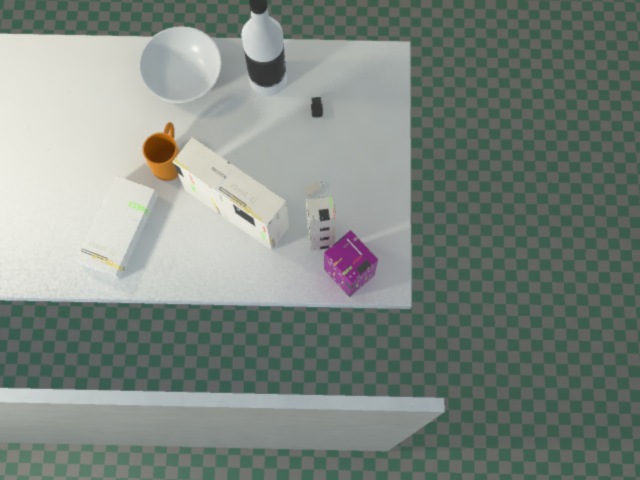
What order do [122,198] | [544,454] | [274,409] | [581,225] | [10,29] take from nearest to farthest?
[274,409], [122,198], [544,454], [581,225], [10,29]

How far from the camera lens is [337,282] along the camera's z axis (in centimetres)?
173.5

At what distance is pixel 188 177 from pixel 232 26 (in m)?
1.239

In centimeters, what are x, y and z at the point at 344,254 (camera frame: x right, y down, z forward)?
(4.4, 2.6, 163.5)

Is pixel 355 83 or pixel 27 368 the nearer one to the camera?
pixel 355 83

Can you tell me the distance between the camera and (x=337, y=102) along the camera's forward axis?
72.83 inches

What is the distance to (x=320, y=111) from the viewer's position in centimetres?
182.7

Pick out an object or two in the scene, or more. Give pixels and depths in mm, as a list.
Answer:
- box (321, 222): 1592 mm

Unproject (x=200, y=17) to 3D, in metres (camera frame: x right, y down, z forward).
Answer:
(-0.365, -0.680, 2.799)

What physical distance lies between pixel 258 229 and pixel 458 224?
42.20 inches

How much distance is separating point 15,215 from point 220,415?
638 mm

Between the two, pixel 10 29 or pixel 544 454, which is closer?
pixel 544 454

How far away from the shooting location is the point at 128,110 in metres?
1.846

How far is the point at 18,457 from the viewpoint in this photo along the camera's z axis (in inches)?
96.34

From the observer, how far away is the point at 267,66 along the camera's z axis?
68.05 inches

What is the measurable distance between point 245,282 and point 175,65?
0.478m

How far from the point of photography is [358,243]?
5.382ft

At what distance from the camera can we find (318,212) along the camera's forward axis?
5.170 ft
